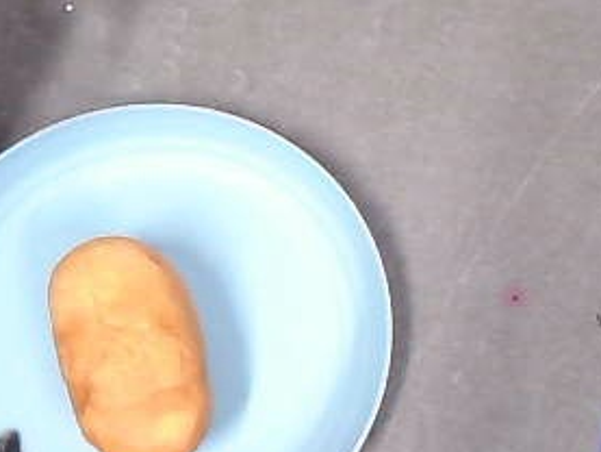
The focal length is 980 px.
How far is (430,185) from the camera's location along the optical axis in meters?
0.442

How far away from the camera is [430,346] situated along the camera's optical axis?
16.33 inches

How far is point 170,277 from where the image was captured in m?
0.377

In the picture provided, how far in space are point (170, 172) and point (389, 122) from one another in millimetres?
104

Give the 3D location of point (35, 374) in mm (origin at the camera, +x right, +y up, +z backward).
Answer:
(-109, -62, -404)

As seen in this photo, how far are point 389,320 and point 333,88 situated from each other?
0.400 ft

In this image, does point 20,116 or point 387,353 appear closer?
point 387,353

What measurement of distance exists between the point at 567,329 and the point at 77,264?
20.6 cm

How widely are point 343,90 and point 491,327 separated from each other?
0.131 metres

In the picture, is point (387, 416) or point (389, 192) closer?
point (387, 416)

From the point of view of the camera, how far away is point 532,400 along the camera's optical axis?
15.96 inches

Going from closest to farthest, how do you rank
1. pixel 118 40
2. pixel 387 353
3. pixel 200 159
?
pixel 387 353
pixel 200 159
pixel 118 40

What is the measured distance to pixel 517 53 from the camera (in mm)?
467

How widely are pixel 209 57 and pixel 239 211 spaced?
8.5 cm

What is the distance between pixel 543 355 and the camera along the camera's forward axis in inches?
16.24

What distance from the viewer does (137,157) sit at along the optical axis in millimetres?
434

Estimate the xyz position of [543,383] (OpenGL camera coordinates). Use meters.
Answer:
(0.102, -0.066, -0.408)

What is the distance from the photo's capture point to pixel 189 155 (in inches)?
17.06

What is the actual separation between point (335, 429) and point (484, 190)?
5.12 inches

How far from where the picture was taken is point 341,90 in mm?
461

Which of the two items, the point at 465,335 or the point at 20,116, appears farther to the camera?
the point at 20,116

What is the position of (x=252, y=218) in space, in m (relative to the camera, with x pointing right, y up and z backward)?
(-0.021, 0.003, -0.428)

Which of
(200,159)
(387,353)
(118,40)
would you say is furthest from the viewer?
(118,40)
